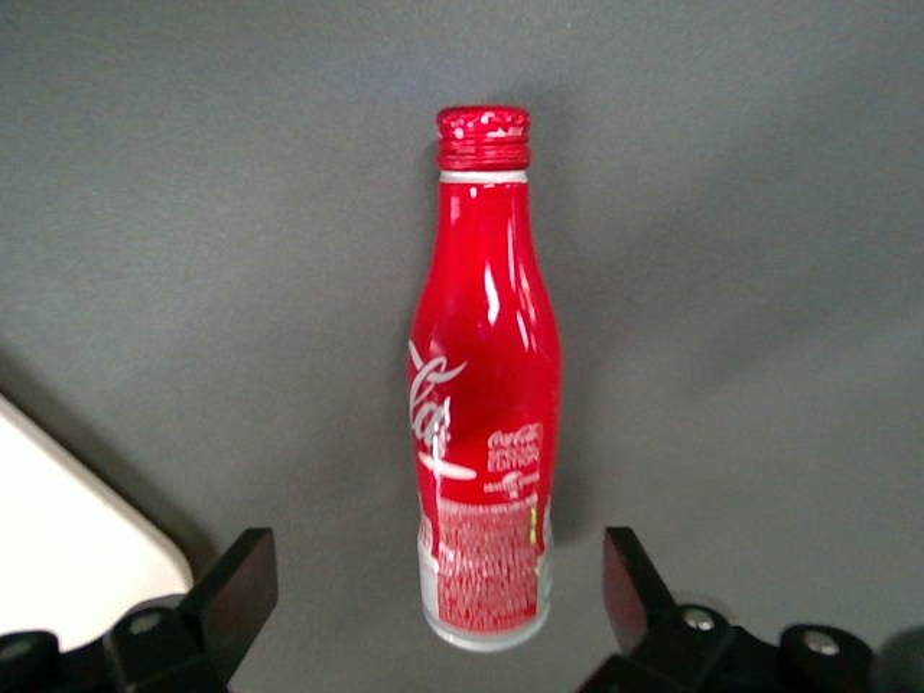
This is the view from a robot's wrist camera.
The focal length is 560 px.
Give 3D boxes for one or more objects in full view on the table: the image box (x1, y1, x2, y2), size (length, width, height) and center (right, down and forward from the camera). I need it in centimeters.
- red coca-cola bottle: [409, 105, 562, 651], [17.1, 4.6, 5.3], [0.7, 1.3, 18.8] cm

